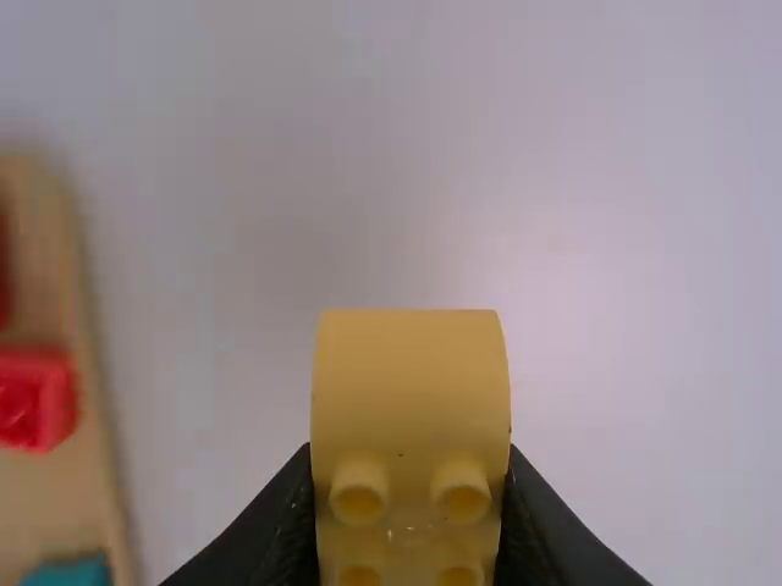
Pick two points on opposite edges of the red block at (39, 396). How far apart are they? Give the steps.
True size: about 4.2 cm
Endpoints: (39, 344), (39, 452)
Apparent size = 452 - 344 = 108 px
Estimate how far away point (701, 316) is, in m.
0.190
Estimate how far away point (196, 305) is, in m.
0.187
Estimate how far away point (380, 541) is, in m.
0.075
